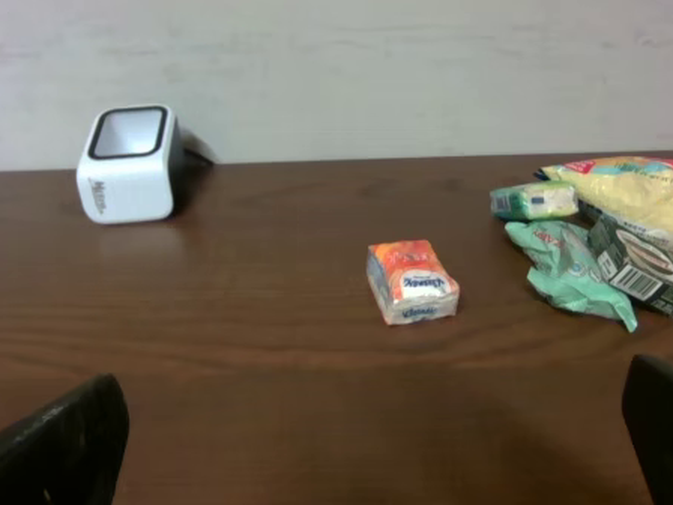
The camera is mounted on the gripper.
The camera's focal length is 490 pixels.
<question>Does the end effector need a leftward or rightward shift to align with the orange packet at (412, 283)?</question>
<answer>right</answer>
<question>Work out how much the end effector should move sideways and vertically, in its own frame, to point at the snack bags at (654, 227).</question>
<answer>233 mm to the right, 88 mm down</answer>
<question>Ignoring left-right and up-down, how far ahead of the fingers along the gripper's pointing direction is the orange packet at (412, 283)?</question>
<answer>about 235 mm</answer>
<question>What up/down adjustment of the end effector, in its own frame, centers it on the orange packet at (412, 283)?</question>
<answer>109 mm down</answer>
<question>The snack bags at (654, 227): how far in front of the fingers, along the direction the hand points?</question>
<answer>about 288 mm</answer>
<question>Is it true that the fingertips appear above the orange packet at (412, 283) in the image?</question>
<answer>no</answer>
